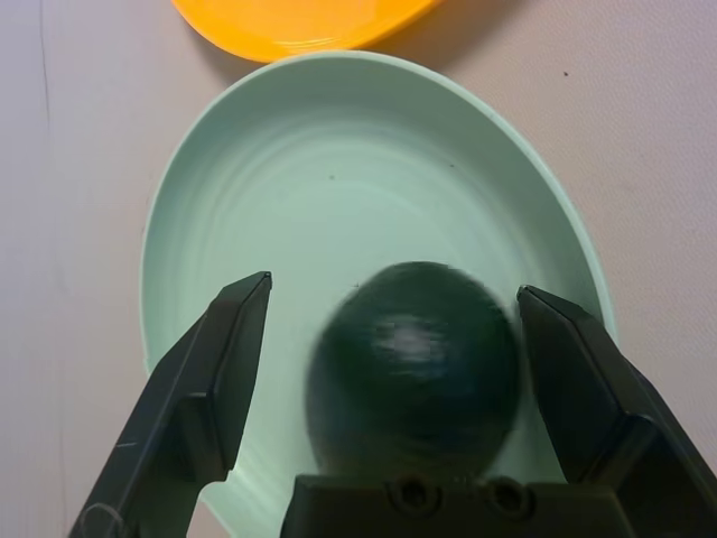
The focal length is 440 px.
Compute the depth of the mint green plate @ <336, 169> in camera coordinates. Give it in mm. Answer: 168 millimeters
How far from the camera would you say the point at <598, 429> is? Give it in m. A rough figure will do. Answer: 0.08 meters
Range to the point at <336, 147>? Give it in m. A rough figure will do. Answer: 0.16 meters
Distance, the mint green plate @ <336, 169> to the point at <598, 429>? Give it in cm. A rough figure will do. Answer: 12 centimeters
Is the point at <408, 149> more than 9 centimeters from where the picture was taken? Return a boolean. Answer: true
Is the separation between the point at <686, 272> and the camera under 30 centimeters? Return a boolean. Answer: true
